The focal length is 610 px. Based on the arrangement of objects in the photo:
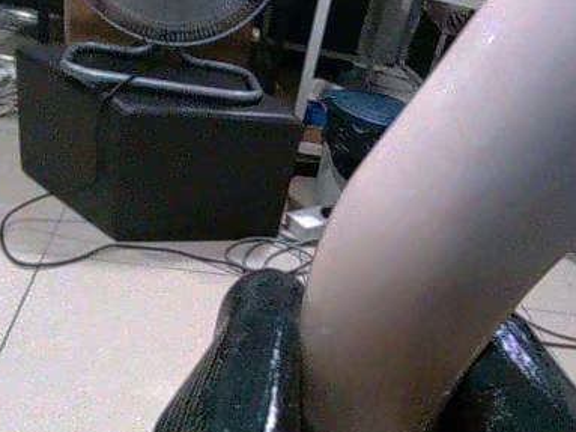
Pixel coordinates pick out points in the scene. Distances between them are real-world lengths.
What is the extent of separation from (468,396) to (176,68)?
1301mm

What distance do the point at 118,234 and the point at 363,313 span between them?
1.238 meters

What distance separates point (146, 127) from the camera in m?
1.150

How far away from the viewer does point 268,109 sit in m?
1.250

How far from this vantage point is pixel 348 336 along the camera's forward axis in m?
0.063

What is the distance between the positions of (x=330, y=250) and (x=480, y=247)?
1.7 cm

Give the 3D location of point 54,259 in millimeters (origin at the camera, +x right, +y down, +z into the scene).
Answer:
(-437, 83, 1161)

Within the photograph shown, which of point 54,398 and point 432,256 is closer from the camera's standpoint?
point 432,256

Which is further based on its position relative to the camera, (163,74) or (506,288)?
(163,74)

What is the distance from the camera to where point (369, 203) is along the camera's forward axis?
0.063 meters

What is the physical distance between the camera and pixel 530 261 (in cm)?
5.9

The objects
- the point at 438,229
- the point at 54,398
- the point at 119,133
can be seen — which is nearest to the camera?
the point at 438,229

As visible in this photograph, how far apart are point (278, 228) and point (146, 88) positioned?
0.416m

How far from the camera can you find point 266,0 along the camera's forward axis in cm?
117.6

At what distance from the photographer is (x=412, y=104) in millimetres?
65

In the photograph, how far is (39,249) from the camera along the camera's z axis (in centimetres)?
117.9

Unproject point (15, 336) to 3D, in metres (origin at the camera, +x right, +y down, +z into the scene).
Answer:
(-0.433, 0.193, 0.979)

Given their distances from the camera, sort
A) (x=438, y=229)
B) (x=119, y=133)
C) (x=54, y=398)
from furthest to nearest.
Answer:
(x=119, y=133) > (x=54, y=398) > (x=438, y=229)

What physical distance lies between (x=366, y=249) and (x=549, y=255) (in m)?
0.018

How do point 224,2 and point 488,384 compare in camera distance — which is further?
point 224,2

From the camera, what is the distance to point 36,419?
2.813 feet

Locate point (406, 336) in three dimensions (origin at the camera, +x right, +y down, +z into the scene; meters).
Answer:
(0.012, 0.012, 0.060)
